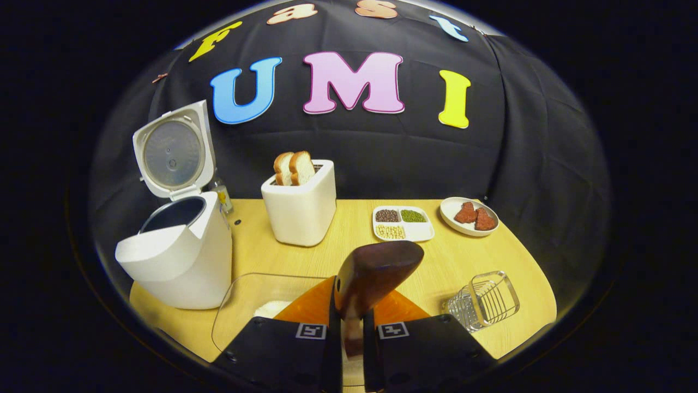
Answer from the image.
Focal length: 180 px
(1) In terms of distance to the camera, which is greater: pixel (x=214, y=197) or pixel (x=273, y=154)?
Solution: pixel (x=273, y=154)
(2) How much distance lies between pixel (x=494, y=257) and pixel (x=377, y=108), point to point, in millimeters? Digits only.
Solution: 635
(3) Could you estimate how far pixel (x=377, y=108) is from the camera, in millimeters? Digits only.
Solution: 538
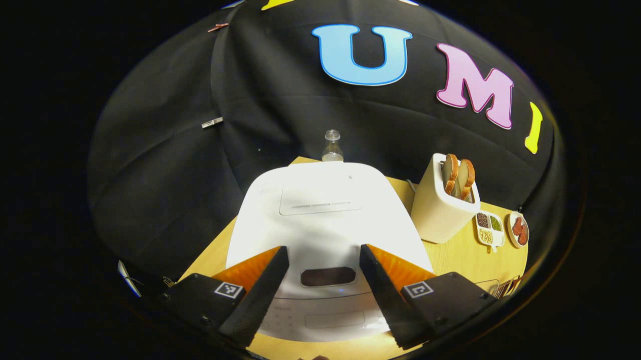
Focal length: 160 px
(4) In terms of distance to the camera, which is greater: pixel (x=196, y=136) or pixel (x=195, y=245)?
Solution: pixel (x=195, y=245)
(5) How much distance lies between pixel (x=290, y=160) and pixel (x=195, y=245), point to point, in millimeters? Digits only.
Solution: 780
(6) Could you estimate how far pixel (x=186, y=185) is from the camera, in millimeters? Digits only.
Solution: 558
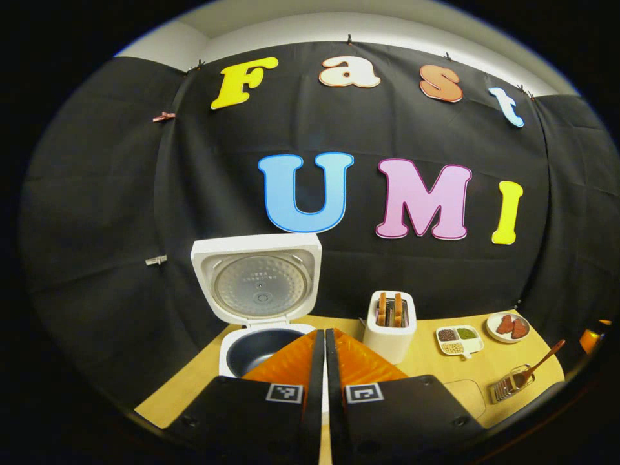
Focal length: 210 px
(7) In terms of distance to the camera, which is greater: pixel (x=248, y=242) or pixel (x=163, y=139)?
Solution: pixel (x=163, y=139)
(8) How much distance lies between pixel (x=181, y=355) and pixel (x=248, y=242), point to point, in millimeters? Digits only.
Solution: 996
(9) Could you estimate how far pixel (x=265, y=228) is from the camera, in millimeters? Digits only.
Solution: 738
